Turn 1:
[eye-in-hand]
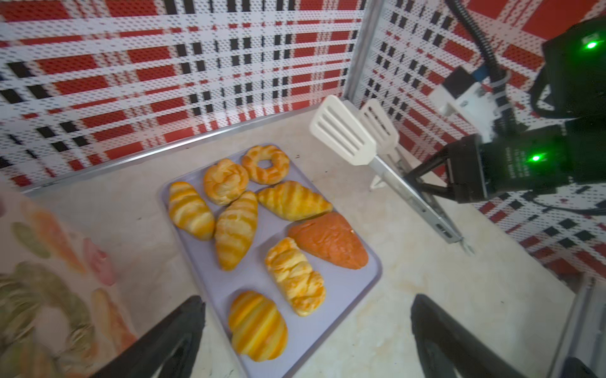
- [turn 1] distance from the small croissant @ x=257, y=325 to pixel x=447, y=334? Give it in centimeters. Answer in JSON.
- {"result_cm": 26.2}
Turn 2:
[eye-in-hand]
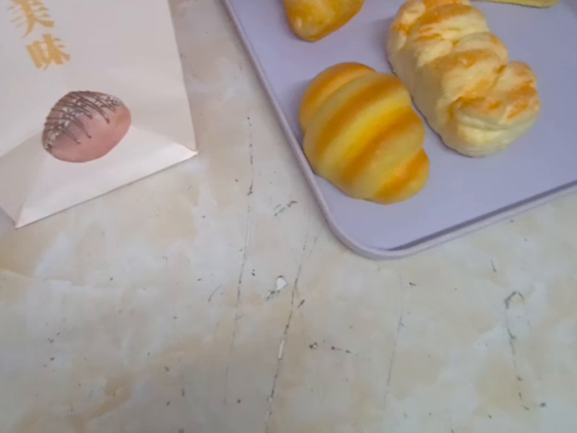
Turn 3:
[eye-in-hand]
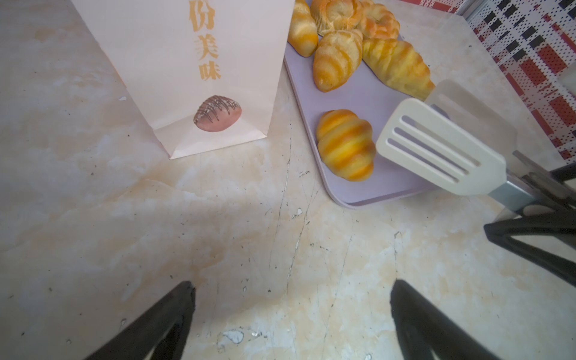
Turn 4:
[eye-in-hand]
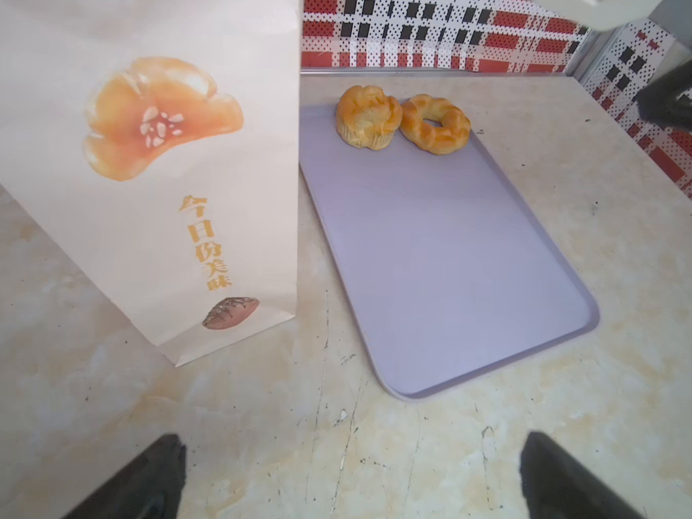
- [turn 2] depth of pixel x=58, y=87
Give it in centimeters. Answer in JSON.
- {"result_cm": 21.4}
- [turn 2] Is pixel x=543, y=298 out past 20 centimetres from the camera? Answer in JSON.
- {"result": true}
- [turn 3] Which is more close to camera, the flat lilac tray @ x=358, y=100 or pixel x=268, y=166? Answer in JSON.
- {"result": "pixel x=268, y=166"}
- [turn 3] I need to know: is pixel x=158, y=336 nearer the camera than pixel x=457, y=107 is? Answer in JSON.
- {"result": true}
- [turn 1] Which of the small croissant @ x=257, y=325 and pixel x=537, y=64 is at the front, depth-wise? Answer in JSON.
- {"result": "small croissant @ x=257, y=325"}
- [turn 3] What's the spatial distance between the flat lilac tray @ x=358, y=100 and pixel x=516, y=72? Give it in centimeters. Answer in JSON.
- {"result_cm": 55.3}
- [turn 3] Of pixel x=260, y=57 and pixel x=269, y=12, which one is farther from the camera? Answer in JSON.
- {"result": "pixel x=260, y=57"}
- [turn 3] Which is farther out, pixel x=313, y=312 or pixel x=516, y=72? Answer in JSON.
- {"result": "pixel x=516, y=72"}
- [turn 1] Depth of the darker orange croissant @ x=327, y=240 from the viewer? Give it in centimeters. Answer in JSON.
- {"result_cm": 36.2}
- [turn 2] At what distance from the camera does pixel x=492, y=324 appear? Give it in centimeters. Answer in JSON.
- {"result_cm": 25.7}
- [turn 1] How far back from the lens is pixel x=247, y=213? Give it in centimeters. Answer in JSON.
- {"result_cm": 36.9}
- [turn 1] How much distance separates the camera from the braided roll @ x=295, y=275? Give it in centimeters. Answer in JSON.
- {"result_cm": 31.9}
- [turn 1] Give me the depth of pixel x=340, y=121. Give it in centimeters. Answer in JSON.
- {"result_cm": 26.1}
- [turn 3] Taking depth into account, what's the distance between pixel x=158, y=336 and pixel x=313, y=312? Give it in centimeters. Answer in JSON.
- {"result_cm": 15.0}
